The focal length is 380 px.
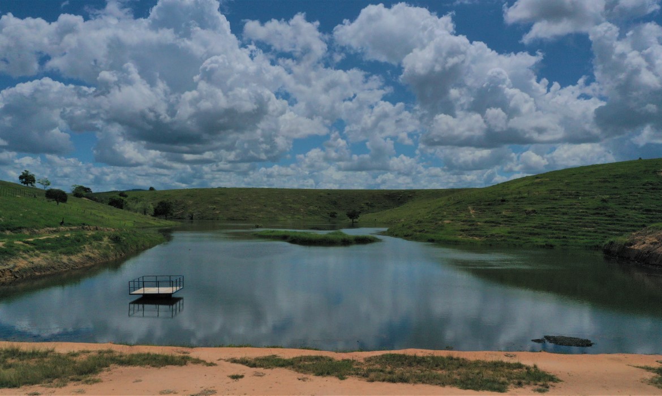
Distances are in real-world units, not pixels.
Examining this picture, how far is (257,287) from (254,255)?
24.6 m

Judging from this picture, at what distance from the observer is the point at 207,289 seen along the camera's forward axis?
38.9m

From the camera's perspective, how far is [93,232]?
6381 cm

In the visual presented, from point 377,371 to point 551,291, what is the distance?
2944cm

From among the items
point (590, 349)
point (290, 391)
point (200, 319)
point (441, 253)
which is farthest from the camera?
point (441, 253)

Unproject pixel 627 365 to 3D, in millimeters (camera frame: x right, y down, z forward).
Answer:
(15442, 8700, 19984)

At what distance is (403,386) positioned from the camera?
54.0ft

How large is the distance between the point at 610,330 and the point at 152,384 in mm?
29685

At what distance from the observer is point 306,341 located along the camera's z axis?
81.8 feet

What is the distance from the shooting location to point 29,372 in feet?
53.9

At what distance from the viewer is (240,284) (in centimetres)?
4091

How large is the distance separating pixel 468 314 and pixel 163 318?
953 inches

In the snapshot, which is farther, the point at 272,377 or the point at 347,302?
the point at 347,302

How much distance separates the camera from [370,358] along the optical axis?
20.5 meters

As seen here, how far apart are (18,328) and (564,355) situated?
3532 cm

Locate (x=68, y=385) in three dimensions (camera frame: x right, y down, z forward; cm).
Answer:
(-1079, 772, 1580)

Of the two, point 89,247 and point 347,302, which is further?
point 89,247

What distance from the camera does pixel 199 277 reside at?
4516cm

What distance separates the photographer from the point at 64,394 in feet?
48.8

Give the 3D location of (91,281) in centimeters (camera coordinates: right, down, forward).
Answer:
(-2687, 936, 4306)

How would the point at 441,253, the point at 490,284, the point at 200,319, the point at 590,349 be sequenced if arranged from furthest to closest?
the point at 441,253 > the point at 490,284 > the point at 200,319 > the point at 590,349

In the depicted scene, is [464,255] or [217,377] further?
[464,255]

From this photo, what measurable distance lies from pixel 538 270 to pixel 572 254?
2221cm
